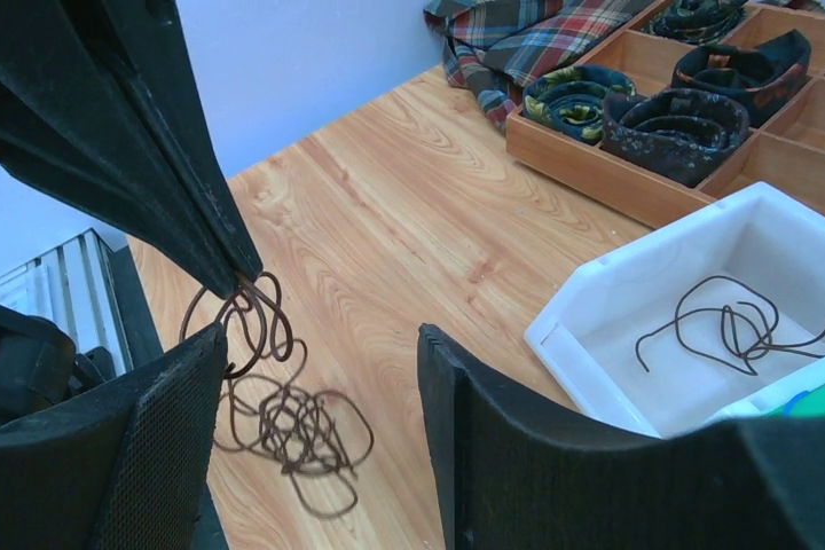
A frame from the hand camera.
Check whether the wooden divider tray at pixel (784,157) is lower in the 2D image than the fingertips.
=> No
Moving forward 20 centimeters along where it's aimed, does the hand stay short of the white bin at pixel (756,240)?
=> No
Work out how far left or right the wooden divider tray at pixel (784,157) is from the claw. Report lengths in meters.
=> Right by 0.348 meters
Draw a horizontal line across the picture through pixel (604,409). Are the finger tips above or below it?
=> Above
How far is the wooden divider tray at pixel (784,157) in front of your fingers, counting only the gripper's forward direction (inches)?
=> About 9.2 inches
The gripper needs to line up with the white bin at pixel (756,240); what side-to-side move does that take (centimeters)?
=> Right by 29.0 centimeters
